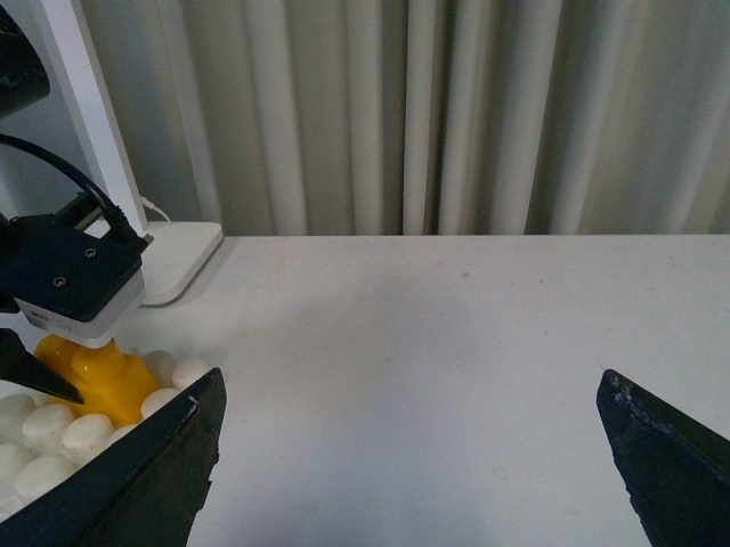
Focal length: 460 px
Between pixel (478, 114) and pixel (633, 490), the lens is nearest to pixel (633, 490).
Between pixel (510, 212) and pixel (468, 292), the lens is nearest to pixel (468, 292).
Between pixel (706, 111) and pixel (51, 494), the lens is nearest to pixel (51, 494).
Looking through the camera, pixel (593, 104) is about 48.4 centimetres away.
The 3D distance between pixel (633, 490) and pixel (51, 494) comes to 10.1 centimetres.
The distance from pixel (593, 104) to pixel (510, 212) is 14.5 centimetres.
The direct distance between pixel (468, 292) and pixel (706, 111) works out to 33.4 centimetres.
